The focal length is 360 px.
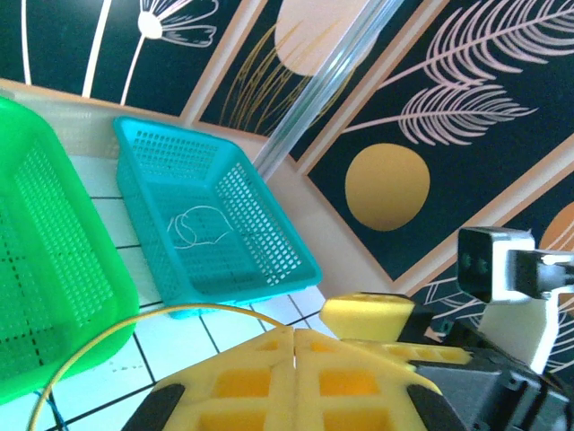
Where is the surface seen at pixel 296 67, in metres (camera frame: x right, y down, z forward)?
(0.023, -0.303, 0.717)

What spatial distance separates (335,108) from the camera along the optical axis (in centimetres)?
78.1

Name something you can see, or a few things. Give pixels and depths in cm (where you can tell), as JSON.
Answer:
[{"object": "whitish cable", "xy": [199, 225]}, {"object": "yellow cable", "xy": [137, 318]}, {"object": "teal basket", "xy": [287, 260], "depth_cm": 61.8}]

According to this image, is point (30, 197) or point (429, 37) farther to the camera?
point (429, 37)

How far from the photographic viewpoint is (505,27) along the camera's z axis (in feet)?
1.890

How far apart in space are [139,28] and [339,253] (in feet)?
1.825

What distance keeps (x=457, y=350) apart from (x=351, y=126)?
646 millimetres

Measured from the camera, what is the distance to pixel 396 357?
159 mm

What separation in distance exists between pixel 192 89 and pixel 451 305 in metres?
0.606

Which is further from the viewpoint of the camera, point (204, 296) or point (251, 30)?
point (251, 30)

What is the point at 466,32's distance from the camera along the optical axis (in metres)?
0.611

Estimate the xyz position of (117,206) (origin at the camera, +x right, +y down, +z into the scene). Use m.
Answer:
(-0.267, -0.017, 0.564)

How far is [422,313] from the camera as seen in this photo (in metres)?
0.239

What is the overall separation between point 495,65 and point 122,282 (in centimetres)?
65.0

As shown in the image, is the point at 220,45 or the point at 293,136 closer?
the point at 220,45

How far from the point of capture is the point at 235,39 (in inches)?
23.16

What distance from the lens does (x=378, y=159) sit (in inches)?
28.56

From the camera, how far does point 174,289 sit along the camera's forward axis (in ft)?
1.467
